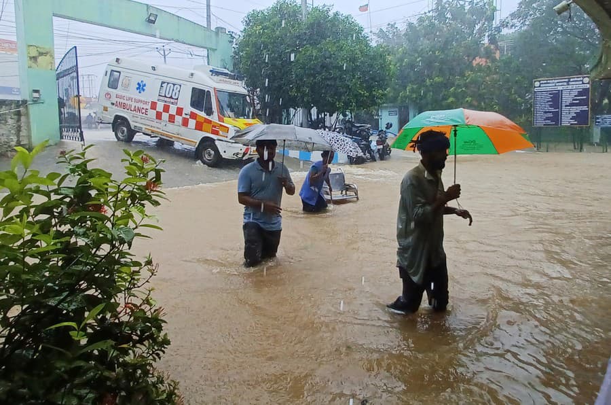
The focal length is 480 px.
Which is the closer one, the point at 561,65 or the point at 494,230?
the point at 494,230

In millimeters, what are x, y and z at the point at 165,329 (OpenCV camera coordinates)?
(-1174, 1060, 3994)

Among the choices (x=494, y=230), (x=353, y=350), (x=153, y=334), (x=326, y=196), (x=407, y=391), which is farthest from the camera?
(x=326, y=196)

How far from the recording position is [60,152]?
214 centimetres

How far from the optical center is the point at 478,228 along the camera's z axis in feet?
26.1

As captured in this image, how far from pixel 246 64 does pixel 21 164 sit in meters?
17.8

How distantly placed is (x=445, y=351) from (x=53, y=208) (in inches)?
113

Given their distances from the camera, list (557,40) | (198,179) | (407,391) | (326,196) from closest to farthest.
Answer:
(407,391) → (326,196) → (198,179) → (557,40)

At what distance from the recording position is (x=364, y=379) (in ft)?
10.6

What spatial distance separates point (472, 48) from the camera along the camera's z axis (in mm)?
26766

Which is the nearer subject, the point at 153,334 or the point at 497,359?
the point at 153,334

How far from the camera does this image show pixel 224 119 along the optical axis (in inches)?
556

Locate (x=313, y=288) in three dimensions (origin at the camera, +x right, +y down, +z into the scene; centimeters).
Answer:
(8, 92, 510)

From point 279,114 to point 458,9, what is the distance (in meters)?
14.8

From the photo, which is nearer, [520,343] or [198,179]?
[520,343]

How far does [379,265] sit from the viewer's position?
5953 millimetres

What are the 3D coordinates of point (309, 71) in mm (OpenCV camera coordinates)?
(163, -4820, 17594)

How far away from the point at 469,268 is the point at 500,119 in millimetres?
2240

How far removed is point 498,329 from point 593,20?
271 cm

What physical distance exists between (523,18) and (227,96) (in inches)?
772

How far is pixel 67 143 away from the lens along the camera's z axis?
1457 cm

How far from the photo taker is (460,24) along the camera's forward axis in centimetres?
2791

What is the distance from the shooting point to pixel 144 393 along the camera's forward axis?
2021 mm
